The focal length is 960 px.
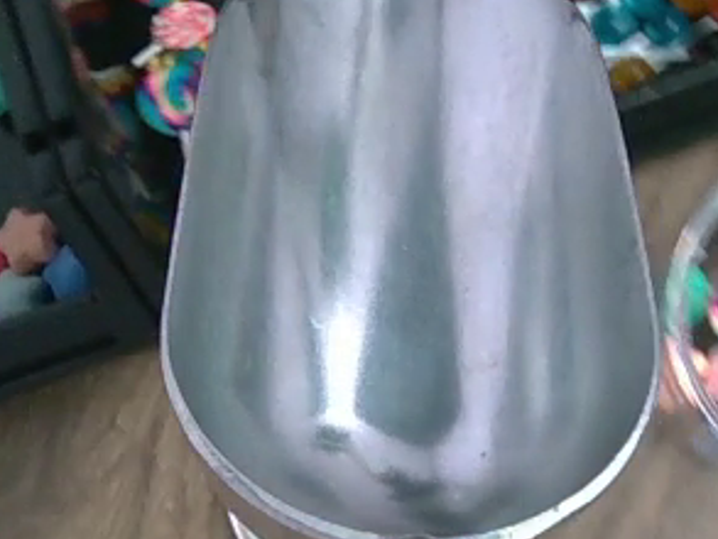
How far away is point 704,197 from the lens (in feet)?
1.059

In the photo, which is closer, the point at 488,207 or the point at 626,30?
the point at 488,207

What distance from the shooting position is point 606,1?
1.065ft

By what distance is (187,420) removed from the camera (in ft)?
0.334

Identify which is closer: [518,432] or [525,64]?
[518,432]

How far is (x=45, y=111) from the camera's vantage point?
28.2 centimetres

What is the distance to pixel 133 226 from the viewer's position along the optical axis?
28.8cm

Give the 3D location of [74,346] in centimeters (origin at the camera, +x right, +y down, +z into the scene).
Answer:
(-9.2, 2.5, 31.6)

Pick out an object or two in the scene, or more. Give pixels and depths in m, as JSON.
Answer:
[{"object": "empty metal scoop", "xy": [405, 258], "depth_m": 0.117}]

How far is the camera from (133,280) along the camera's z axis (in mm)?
301

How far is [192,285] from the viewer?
112 mm

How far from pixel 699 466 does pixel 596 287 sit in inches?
8.71

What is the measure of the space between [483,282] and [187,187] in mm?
38

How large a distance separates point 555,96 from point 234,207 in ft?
0.146

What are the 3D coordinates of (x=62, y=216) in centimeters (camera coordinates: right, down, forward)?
(-8.4, -1.5, 28.2)

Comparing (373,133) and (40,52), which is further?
(40,52)

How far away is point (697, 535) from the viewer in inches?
11.99

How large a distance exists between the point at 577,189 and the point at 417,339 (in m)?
0.029
